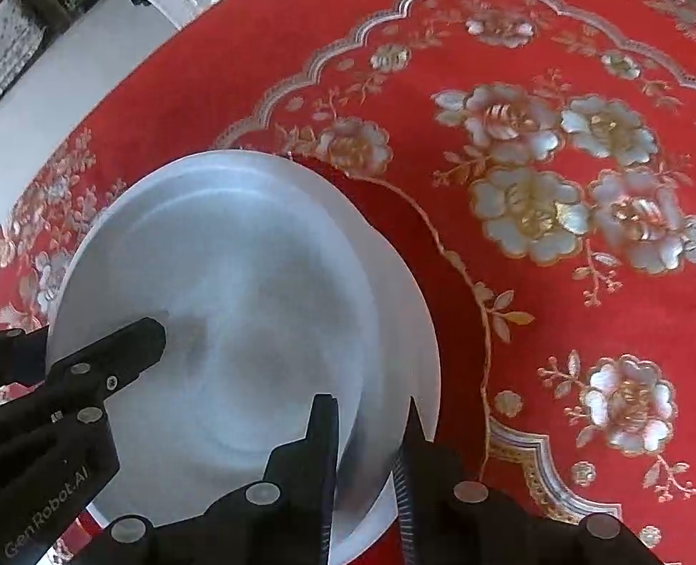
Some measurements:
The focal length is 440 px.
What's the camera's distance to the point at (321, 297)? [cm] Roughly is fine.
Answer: It's 15 cm away.
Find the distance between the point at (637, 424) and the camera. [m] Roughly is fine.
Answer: The depth is 0.16 m.
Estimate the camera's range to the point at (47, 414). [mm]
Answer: Around 96 mm.
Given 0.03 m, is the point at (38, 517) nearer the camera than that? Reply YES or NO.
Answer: NO
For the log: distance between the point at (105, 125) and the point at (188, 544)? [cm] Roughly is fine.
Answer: Close to 36 cm.
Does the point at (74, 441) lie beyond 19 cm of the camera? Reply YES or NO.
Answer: NO
